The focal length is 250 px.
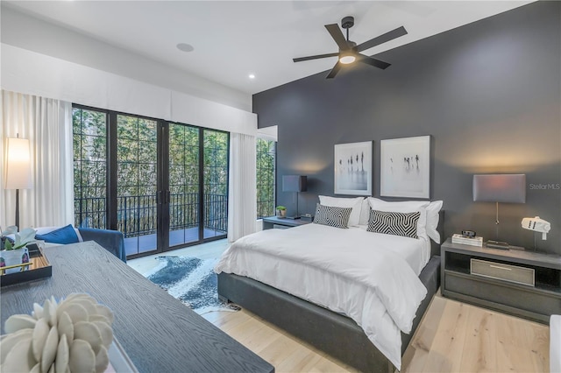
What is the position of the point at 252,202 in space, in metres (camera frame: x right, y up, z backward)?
(-0.61, -0.35, -5.37)

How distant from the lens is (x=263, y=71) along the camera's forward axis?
4.36 m

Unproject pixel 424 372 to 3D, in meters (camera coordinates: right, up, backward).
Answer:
(0.98, -1.27, -1.72)

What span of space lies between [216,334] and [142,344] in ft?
0.67

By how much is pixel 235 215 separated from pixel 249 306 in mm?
2877

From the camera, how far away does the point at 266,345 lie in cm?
201

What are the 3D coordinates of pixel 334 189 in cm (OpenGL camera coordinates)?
(92, -5, -432)

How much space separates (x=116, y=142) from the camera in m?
3.71

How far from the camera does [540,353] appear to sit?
1920mm

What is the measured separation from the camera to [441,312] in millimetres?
2523

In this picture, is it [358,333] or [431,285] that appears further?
[431,285]

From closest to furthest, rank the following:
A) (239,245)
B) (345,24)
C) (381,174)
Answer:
(239,245) → (345,24) → (381,174)

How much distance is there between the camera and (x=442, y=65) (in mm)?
3264

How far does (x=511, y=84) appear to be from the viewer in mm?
2857

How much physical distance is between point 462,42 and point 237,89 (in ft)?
12.3

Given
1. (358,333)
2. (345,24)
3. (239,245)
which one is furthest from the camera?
(345,24)

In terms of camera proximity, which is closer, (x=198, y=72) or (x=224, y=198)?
(x=198, y=72)

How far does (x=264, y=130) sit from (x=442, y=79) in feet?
11.0

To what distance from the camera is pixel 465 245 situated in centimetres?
280

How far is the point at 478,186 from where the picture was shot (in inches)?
107

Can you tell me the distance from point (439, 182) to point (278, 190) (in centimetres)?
289

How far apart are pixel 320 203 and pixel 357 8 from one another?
2.74 meters
